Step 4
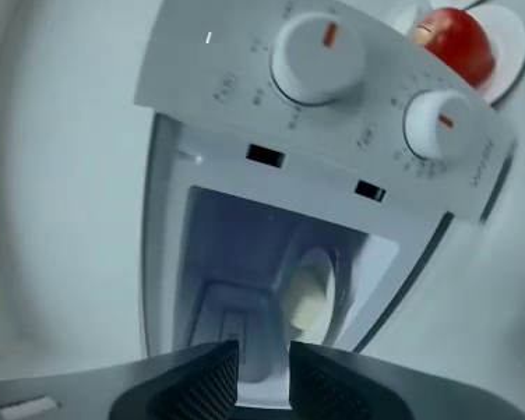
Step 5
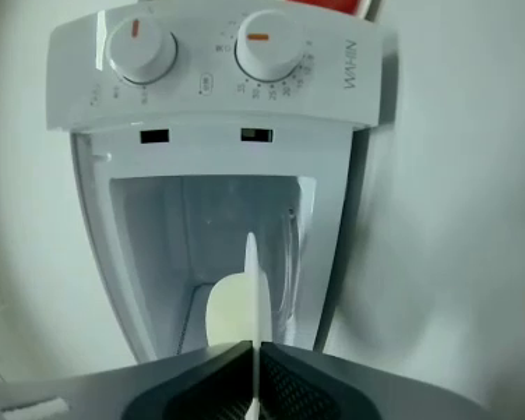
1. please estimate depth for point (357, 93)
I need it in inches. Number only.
6
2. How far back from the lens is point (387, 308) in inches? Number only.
6
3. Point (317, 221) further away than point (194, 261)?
no
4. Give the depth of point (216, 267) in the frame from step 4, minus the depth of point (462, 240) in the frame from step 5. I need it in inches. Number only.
15
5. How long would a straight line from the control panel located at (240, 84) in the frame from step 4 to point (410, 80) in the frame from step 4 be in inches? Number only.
3
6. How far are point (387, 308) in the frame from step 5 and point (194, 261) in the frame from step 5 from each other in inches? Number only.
17
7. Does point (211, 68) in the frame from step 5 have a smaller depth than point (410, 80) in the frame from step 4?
no
